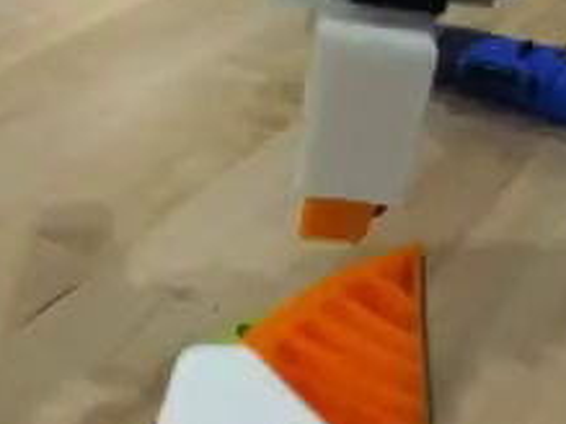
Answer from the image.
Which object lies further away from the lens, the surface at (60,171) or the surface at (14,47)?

The surface at (14,47).

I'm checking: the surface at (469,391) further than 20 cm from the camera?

Yes.

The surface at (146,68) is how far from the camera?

62.1 cm.

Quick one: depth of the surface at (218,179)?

51.6 cm.

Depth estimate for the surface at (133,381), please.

39.2 cm.

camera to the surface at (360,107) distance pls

26.0 cm.

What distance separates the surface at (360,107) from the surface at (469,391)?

17.2 cm.

